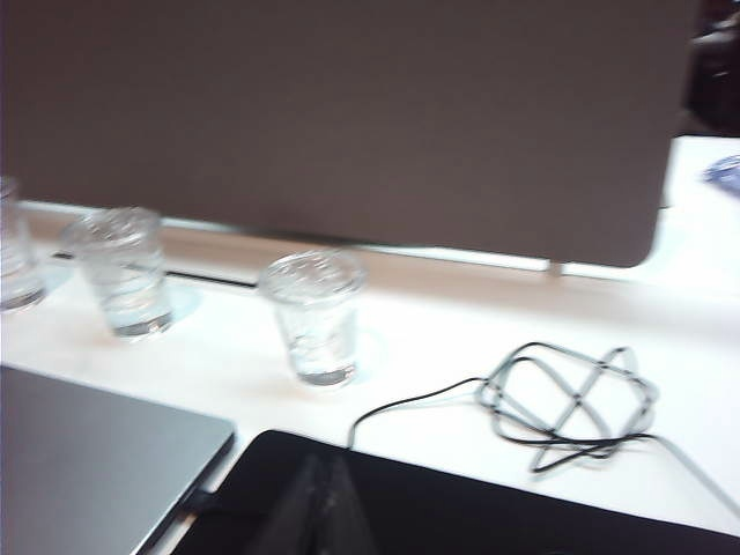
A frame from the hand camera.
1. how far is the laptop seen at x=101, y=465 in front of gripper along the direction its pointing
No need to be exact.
Roughly 19 cm.
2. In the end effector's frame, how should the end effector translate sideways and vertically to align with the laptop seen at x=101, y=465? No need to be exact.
20 cm to the left; 24 cm down.
